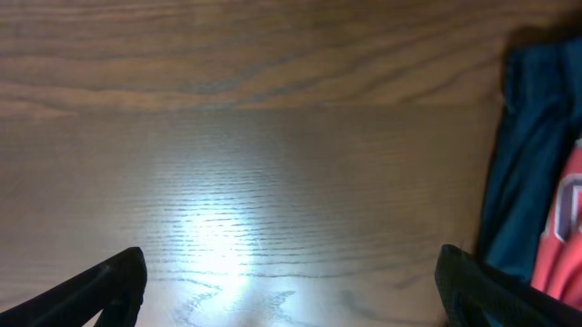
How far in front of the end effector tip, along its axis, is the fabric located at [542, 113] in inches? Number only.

6.1

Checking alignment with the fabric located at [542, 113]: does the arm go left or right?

right

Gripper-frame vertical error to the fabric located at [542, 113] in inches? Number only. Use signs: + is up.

0.4

